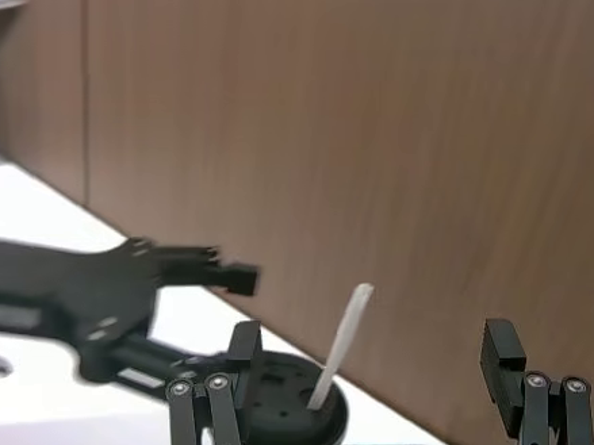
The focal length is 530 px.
The real-world distance between pixel x=380, y=373 and pixel x=555, y=210 is approximately 8.1 in.
Measured from the camera, the closer of pixel x=380, y=373 and pixel x=46, y=46 is pixel x=380, y=373.
Straight-line distance, pixel x=46, y=46 to pixel x=433, y=8: 18.1 in.
The depth of pixel x=555, y=210 is 12.2 in.
The 3D distance between pixel x=54, y=426 and pixel x=301, y=241 comes to 9.0 in.
